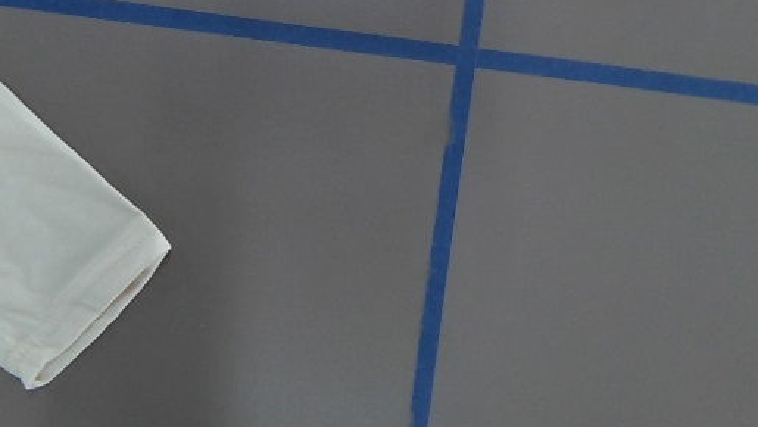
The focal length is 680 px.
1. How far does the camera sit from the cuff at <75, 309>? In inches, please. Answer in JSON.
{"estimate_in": 13.0}
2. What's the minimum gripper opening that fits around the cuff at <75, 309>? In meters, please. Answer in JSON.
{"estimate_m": 0.027}
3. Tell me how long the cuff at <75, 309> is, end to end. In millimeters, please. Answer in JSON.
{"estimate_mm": 98}
